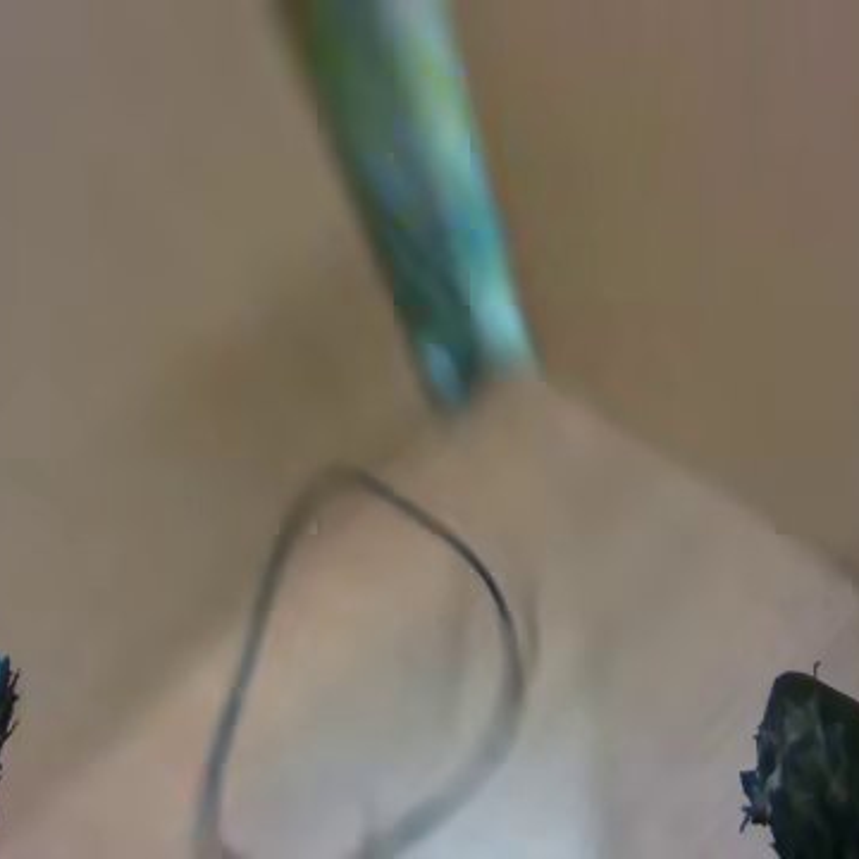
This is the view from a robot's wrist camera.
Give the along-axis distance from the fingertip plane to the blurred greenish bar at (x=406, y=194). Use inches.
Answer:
13.4 in
